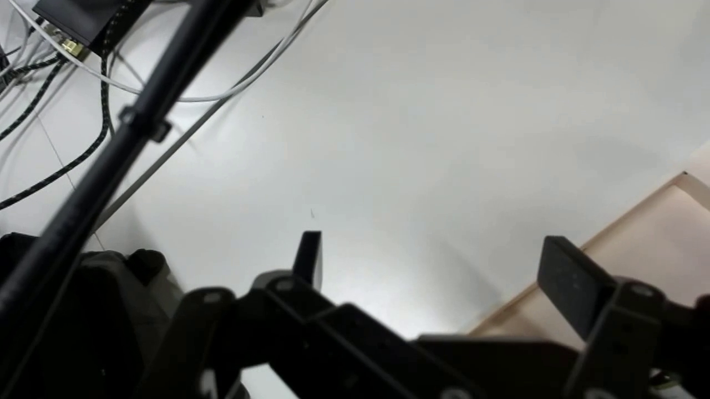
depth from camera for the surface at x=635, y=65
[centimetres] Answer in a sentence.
The scene depth at the surface at x=635, y=65 is 34.8 centimeters.
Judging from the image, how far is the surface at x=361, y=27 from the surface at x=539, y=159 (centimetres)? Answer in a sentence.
The straight-line distance between the surface at x=361, y=27 and the surface at x=539, y=159 is 24.4 centimeters.
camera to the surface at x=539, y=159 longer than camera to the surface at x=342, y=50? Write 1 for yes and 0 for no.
0
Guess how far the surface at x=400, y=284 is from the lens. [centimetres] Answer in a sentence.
From the viewpoint of this photo, the surface at x=400, y=284 is 35.3 centimeters away.
